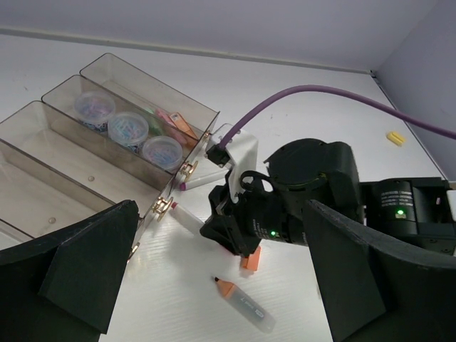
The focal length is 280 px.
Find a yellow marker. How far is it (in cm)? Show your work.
Pixel: (393, 137)
Endpoints: (388, 133), (403, 143)
Apparent size = √((403 − 388)² + (143 − 133)²) = 18 px
Physical size ≈ 4.8 cm
Distance = focal length × physical size ÷ apparent size = 280 × 4.8 ÷ 18 = 74.7 cm
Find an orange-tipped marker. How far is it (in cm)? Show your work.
Pixel: (233, 295)
Endpoints: (214, 279), (272, 328)
Apparent size = √((272 − 214)² + (328 − 279)²) = 76 px
Physical size ≈ 10.5 cm
Distance = focal length × physical size ÷ apparent size = 280 × 10.5 ÷ 76 = 38.7 cm
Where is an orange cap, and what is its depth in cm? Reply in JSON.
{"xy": [249, 263], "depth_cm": 41.5}
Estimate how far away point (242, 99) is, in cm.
62.5
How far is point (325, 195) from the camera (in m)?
0.23
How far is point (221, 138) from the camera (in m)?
0.29
